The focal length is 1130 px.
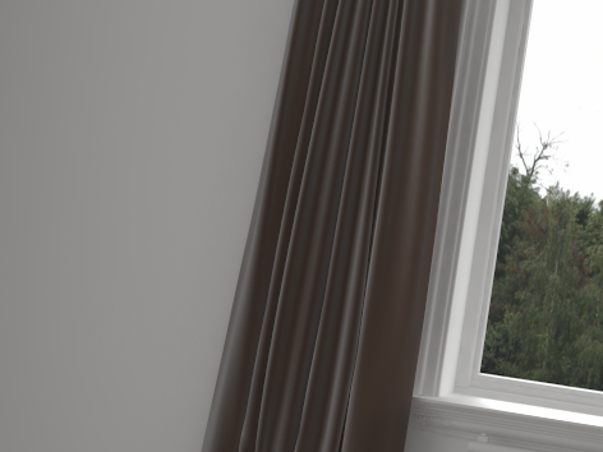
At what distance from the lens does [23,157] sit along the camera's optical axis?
10.8 feet

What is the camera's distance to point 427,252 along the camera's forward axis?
2.84 m

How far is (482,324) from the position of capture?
3231 millimetres

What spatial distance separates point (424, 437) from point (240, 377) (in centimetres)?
50

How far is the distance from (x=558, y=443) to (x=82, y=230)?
1.42m

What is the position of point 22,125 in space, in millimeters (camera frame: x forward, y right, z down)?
(3299, -773, -279)

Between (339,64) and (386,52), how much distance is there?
0.44 ft

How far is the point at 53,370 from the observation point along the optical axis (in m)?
3.20

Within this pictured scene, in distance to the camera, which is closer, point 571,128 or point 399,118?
point 399,118

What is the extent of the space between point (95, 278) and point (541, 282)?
125 centimetres

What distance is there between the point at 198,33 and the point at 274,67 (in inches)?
9.4

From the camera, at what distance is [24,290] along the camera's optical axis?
128 inches

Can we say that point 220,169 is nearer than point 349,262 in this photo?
No

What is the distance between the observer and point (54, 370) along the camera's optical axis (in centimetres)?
320

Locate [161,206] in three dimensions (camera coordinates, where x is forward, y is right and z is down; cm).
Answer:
(317, -38, -5)

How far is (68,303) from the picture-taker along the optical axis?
10.5 ft

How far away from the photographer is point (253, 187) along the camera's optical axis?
3100 millimetres

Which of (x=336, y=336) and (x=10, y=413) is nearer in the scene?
(x=336, y=336)

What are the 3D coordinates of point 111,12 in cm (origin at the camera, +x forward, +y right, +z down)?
(326, -52, -59)

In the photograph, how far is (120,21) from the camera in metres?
3.25

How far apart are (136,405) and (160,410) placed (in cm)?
7
